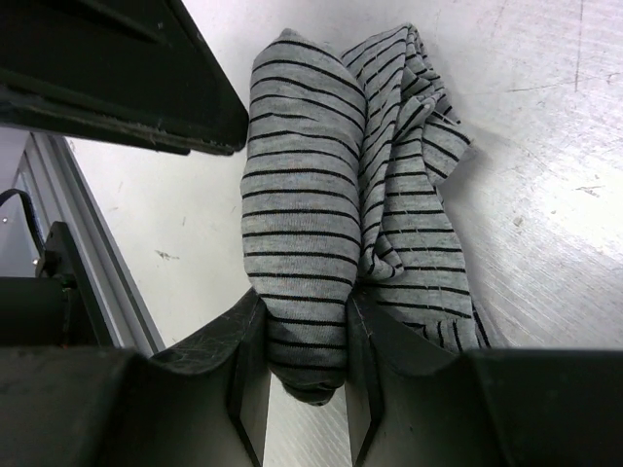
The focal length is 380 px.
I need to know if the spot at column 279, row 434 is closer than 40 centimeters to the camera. Yes.
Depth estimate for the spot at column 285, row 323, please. Around 11.1 centimeters.
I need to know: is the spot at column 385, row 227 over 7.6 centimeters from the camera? Yes.
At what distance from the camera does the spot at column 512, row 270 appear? Around 11.7 centimeters.
